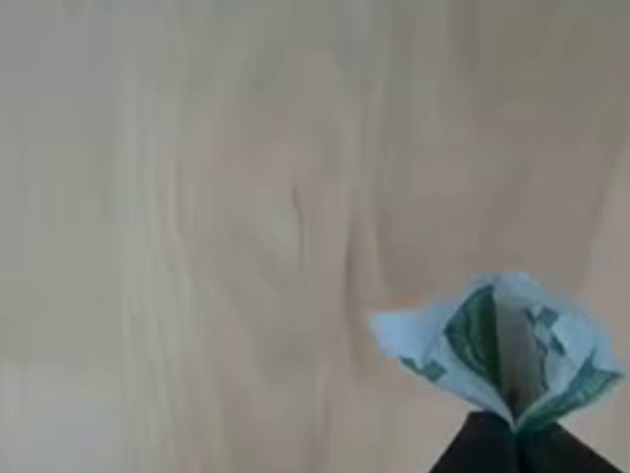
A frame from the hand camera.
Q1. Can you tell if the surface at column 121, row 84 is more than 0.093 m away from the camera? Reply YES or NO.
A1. YES.

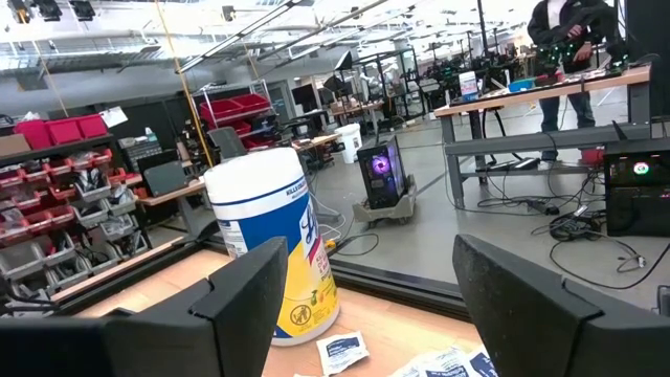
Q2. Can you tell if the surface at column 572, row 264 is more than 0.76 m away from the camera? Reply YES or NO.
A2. YES.

